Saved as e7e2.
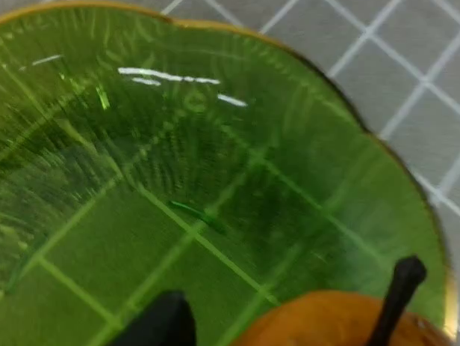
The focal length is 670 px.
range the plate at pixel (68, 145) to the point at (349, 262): 135 millimetres
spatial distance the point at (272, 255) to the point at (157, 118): 83 millimetres
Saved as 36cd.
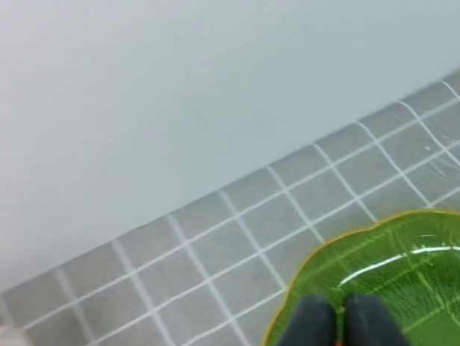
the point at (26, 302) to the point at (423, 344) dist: 305 millimetres
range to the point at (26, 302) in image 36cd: 548 millimetres
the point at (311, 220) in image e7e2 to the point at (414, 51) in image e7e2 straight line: 124 millimetres
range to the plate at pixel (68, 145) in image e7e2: 310 millimetres
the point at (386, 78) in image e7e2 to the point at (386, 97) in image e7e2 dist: 12 millimetres
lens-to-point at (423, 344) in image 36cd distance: 483 millimetres
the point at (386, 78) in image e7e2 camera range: 357 millimetres
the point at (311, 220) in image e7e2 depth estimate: 313 millimetres
